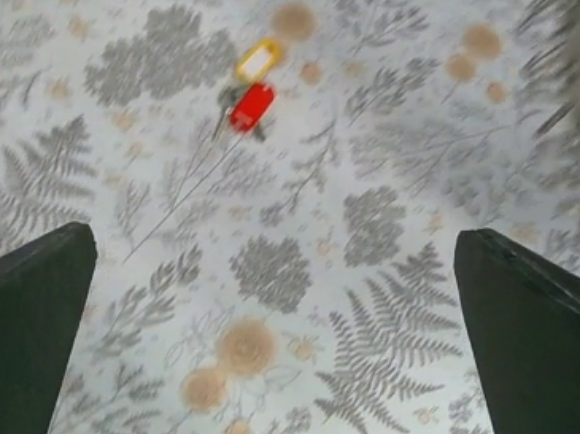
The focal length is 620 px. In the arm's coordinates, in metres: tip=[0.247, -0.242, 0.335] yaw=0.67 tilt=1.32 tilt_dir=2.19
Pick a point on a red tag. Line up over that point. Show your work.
Red tag: pixel (259, 96)
Where the gripper would land: (195, 377)
Gap right in the picture ≈ 0.039 m
Gap up in the picture ≈ 0.219 m
Picture right, in the arm's axes = (cos(yaw), sin(yaw)) = (cos(0.67), sin(0.67)) = (0.784, 0.621)
Picture up, in the arm's axes = (-sin(yaw), cos(yaw)) = (-0.621, 0.784)
Move = gap right × picture right + gap up × picture up = 0.039 × (0.784, 0.621) + 0.219 × (-0.621, 0.784) = (-0.105, 0.196) m
New position = tip + move = (0.247, -0.242) + (-0.105, 0.196) = (0.142, -0.046) m
Length of the move = √((-0.105)² + 0.196²) = 0.222 m
Lined up before moving (within 0.02 m)? 0.222 ≥ 0.02, so no
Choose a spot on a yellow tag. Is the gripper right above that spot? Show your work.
Yellow tag: pixel (256, 64)
Where the gripper would land: (195, 377)
Gap right in the picture ≈ 0.035 m
Gap up in the picture ≈ 0.252 m
Picture right, in the arm's axes = (cos(yaw), sin(yaw)) = (cos(0.67), sin(0.67)) = (0.784, 0.621)
Picture up, in the arm's axes = (-sin(yaw), cos(yaw)) = (-0.621, 0.784)
Move = gap right × picture right + gap up × picture up = 0.035 × (0.784, 0.621) + 0.252 × (-0.621, 0.784) = (-0.129, 0.219) m
New position = tip + move = (0.247, -0.242) + (-0.129, 0.219) = (0.118, -0.023) m
Length of the move = √((-0.129)² + 0.219²) = 0.254 m
Lined up (within 0.02 m)? 0.254 ≥ 0.02, so no
